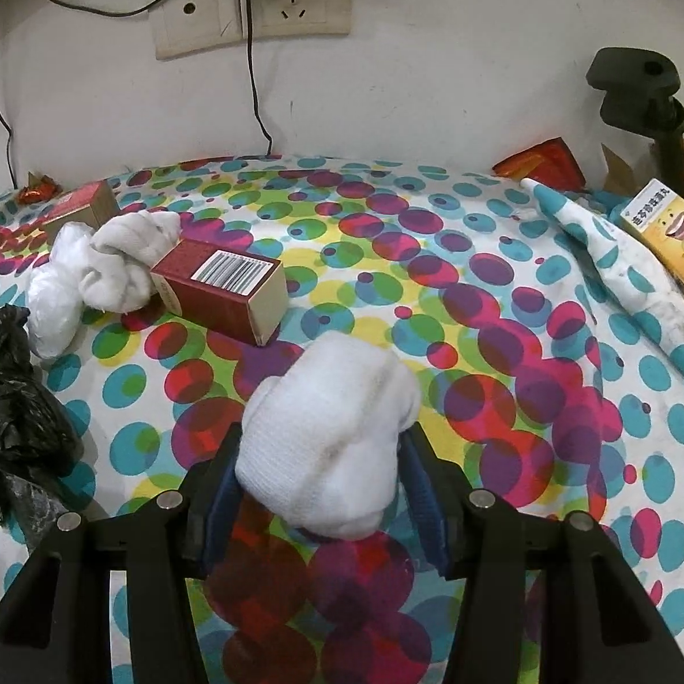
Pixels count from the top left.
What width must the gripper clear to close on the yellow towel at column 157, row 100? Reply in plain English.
I can't tell, because I don't see any yellow towel.
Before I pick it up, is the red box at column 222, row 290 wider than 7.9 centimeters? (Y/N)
N
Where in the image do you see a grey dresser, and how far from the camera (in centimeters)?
I don't see a grey dresser.
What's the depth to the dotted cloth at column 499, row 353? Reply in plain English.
The range from the camera to the dotted cloth at column 499, row 353 is 14.9 centimeters.
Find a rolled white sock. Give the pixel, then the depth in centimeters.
column 334, row 434, 8.4 centimeters
